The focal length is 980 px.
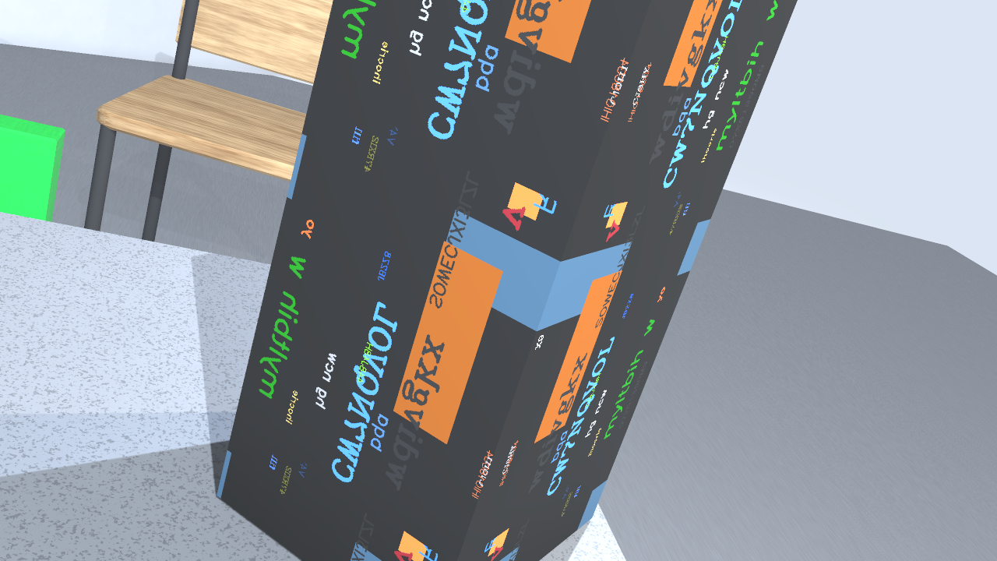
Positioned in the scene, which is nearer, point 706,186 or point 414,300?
point 414,300

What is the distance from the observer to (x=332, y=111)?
22.6 cm

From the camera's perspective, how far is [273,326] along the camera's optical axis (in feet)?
0.81

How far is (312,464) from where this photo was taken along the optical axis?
0.808 feet

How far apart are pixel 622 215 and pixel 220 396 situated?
6.34 inches

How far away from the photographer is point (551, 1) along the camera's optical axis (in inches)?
7.60

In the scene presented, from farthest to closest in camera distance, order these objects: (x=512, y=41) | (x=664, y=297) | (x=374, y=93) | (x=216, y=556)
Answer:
(x=664, y=297) > (x=216, y=556) > (x=374, y=93) > (x=512, y=41)

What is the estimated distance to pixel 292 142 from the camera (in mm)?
1894

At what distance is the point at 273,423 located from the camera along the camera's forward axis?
251 millimetres

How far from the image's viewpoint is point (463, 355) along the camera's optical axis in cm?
21.7

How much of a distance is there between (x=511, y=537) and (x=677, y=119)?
4.48 inches

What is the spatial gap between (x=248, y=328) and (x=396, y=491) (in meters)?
0.15

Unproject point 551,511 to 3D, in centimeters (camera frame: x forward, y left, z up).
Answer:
(27.2, -1.5, -6.4)

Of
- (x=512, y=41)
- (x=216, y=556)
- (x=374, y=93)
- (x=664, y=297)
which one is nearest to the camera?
(x=512, y=41)

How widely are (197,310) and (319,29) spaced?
179.6 cm

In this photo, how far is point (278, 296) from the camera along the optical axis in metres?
0.24

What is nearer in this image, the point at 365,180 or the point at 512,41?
the point at 512,41

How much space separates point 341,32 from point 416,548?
0.399 feet

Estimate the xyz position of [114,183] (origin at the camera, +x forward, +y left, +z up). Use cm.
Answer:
(269.3, 105.9, 26.8)

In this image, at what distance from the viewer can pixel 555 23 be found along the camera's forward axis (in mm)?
193

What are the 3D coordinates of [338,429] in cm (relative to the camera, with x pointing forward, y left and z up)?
(24.0, 3.9, -3.7)

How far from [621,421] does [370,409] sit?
9.0 cm

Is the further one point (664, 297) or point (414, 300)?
point (664, 297)
